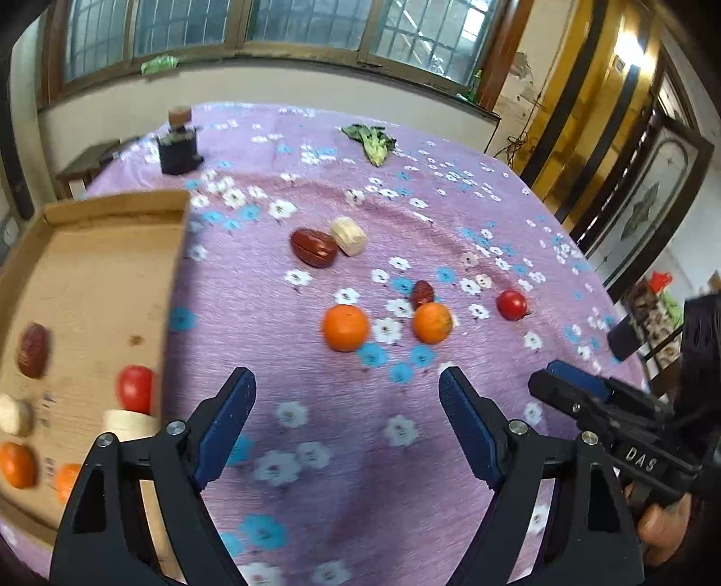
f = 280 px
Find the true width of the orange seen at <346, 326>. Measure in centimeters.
3.3
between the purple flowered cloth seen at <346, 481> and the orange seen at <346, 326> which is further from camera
orange
